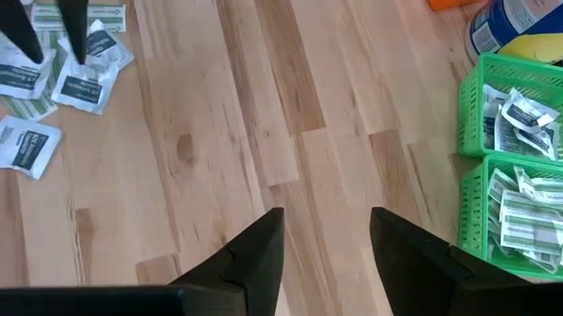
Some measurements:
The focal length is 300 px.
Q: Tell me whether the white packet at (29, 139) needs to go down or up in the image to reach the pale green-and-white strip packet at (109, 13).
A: up
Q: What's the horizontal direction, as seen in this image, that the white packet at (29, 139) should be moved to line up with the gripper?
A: right
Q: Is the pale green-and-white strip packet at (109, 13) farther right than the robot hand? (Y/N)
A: N
